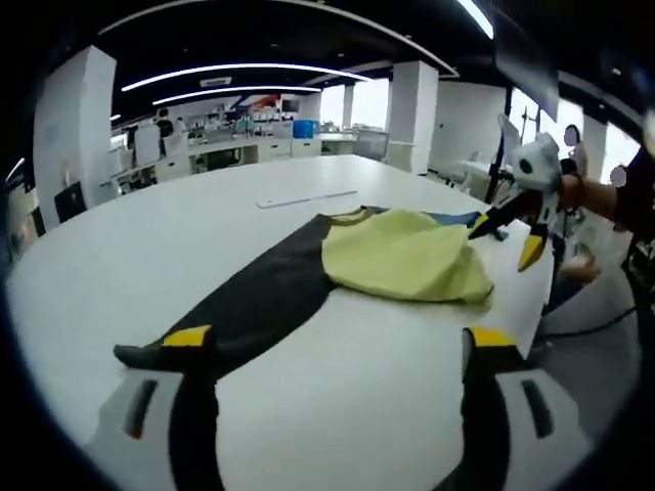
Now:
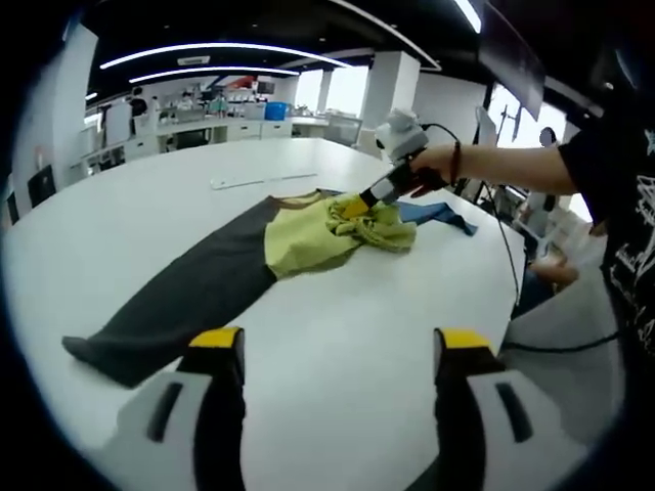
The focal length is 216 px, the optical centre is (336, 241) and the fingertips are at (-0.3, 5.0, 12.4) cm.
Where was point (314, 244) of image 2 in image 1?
[371, 259]
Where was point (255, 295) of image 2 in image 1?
[316, 307]
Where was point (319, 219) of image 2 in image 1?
[371, 235]
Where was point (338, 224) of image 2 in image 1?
[391, 240]
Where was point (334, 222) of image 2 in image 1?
[386, 237]
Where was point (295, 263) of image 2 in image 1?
[355, 277]
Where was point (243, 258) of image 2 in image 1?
[303, 272]
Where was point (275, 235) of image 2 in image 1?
[332, 251]
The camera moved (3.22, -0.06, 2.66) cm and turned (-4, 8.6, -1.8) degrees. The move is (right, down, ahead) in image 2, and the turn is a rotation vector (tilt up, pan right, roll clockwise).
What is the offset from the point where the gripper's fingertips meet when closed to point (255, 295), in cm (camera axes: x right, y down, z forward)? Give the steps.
Same point in image 1: (316, 307)
Lens distortion: too large to triangulate
Estimated depth: about 22.5 cm
Right of the camera: about -9.1 cm
Down from the camera: about 6.1 cm
From the fingertips = (right, down, depth) - fingertips = (-9.1, 6.1, 22.5) - (-0.3, 5.0, 12.4) = (-8.8, 1.1, 10.1) cm
Between the fingers? no
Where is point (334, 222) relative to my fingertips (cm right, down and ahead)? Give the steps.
Same point in image 1: (386, 237)
Lens distortion: small
Corrected for the turn = (386, 237) rotated by (4, -8.6, 1.8) degrees = (353, 223)
Disparity in x = 353 - 334 = 19 px
Pixels from centre = 353 - 336 = 17 px
Depth = (focal length * move right - pixels from centre * move ahead) / disparity = (216 * 3.22 - 17 * 2.66) / 19 = (695.52 - 45.22) / 19 = 650.3 / 19 = 34.2 cm
Right of the camera = (x - centre x) * depth / focal length = (334 - 336) * 34.2 / 216 = -0.3 cm
Down from the camera = (y - centre y) * depth / focal length = (222 - 241) * 34.2 / 216 = -3.0 cm
From the fingertips = (right, down, depth) - fingertips = (-0.3, -3.0, 34.2) - (-0.3, 5.0, 12.4) = (0.0, -8.0, 21.8) cm
Between the fingers? no
